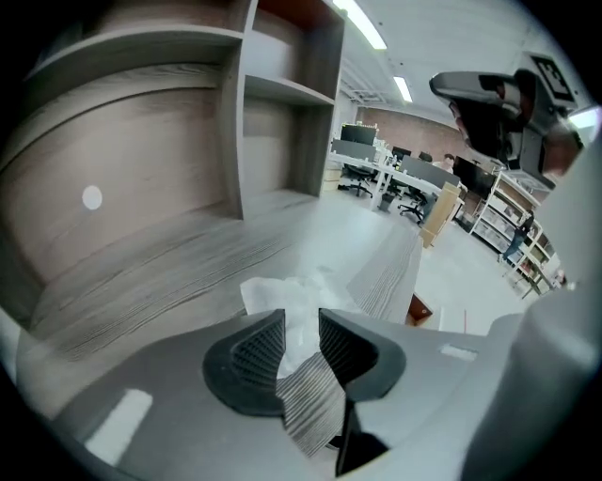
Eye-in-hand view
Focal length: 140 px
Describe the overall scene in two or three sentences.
A gripper with dark, ridged fingers is held over a wood-grain surface with a crumpled whitish item on it, beside an open shelving unit. Behind it is a bright, office-like room with desks, chairs, monitors and a white rack of shelves. Part of another robotic-looking device shows at the upper right.
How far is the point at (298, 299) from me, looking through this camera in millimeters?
151
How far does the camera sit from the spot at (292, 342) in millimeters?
118
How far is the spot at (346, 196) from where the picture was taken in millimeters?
2807
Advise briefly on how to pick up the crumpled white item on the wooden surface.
Pinch a raised fold gently.
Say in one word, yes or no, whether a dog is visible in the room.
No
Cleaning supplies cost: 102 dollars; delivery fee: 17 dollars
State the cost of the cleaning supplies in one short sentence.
The cleaning supplies cost 102 dollars.
